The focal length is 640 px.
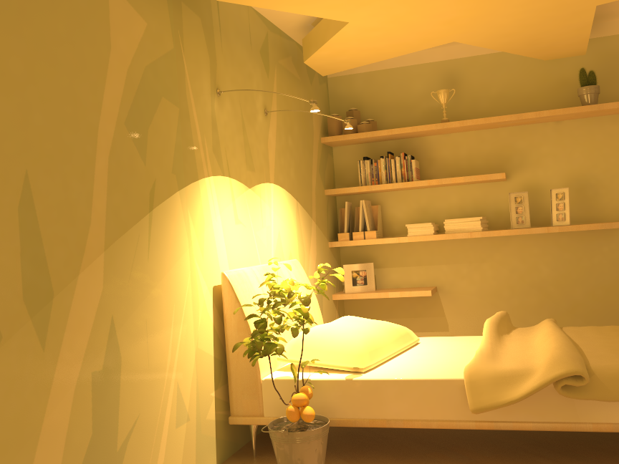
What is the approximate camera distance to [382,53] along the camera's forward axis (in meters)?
4.00

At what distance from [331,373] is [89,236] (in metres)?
1.31

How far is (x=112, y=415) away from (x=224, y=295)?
885 mm

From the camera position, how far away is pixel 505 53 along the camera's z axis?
4.67 metres

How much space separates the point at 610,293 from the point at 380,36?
247 cm

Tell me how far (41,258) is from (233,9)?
6.61 ft

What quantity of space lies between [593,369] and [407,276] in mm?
2475

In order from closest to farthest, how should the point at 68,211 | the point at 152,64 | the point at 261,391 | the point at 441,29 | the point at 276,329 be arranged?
1. the point at 68,211
2. the point at 276,329
3. the point at 152,64
4. the point at 261,391
5. the point at 441,29

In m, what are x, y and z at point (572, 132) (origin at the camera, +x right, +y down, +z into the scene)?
(1.90, -0.72, 4.53)

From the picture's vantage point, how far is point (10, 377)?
1850 mm

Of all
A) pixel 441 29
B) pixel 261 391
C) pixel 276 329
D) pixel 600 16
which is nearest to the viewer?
pixel 276 329

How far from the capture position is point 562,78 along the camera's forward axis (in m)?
4.54

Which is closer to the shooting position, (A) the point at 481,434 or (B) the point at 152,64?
(B) the point at 152,64

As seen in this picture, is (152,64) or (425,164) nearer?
(152,64)

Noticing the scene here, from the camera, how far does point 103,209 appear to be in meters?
2.30

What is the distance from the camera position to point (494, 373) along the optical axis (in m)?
2.60

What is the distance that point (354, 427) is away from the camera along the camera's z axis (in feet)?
11.1

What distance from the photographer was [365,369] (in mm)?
2916

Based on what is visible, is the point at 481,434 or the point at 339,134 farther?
the point at 339,134

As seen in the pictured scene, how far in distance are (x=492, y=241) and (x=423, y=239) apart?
0.56 meters

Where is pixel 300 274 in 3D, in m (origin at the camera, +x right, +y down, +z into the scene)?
(-0.05, 0.26, 3.89)

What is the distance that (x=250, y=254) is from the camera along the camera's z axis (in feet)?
11.4

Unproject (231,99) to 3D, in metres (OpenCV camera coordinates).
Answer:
(-0.42, -0.70, 3.37)
